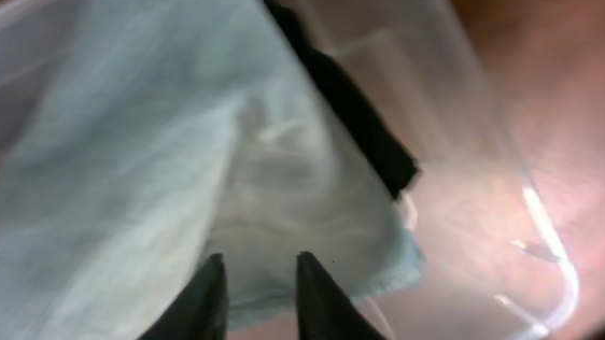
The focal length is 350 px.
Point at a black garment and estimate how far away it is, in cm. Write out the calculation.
Location: (350, 114)
Endpoints: (322, 93), (348, 76)
Size in pixels = sqrt((348 - 322)**2 + (93 - 76)**2) = 31 px
Physical size ~ 2.2 cm
Depth = focal length * physical size / size in pixels = 350 * 2.2 / 31 = 24.8 cm
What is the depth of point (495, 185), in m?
0.325
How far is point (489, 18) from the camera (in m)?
0.311
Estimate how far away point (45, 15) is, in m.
0.278
